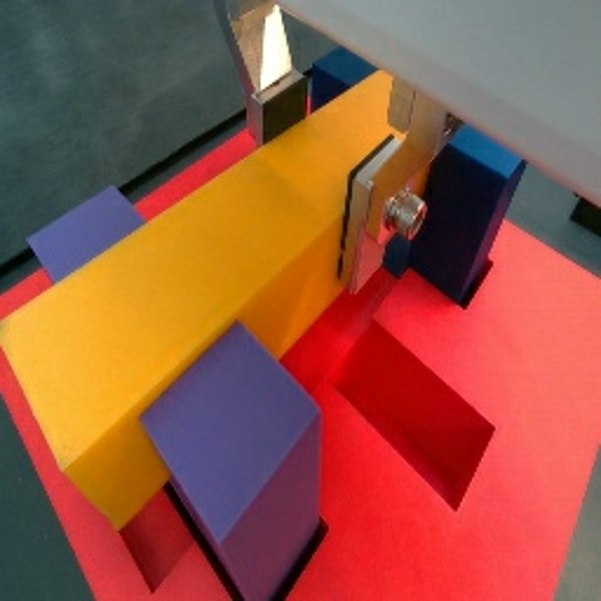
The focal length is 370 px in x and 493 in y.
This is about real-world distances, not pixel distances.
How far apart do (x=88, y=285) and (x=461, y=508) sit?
13.3 centimetres

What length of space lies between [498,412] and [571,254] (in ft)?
0.615

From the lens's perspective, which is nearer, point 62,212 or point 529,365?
point 529,365

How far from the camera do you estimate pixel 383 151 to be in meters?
0.114

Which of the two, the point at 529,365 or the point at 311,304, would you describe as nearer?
the point at 311,304

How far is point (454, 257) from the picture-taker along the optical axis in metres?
0.166

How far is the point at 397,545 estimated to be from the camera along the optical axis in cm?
12.4

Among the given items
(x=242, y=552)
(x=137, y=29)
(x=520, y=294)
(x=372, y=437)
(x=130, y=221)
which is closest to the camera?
(x=242, y=552)

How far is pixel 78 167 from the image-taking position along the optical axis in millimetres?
279

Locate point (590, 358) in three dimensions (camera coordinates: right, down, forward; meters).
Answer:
(0.133, 0.018, 0.163)

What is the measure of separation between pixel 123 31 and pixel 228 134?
0.104 m

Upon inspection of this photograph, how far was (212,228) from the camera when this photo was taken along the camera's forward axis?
0.109 m

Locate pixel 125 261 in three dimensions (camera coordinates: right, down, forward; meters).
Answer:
(-0.046, -0.009, 0.101)

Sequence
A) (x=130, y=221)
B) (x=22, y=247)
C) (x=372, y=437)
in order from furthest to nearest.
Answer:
(x=22, y=247) → (x=372, y=437) → (x=130, y=221)

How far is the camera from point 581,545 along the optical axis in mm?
175

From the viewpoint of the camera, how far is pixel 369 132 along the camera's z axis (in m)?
0.141

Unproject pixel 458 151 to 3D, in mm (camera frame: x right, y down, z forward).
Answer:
(66, -45, 145)

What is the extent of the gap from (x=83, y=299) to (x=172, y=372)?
3.0 centimetres

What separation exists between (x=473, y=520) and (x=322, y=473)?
0.054 meters

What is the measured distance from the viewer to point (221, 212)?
0.113 m

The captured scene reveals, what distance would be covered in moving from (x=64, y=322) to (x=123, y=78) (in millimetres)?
261

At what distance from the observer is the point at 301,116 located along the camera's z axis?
140mm

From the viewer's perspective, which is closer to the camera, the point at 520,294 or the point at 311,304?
the point at 311,304
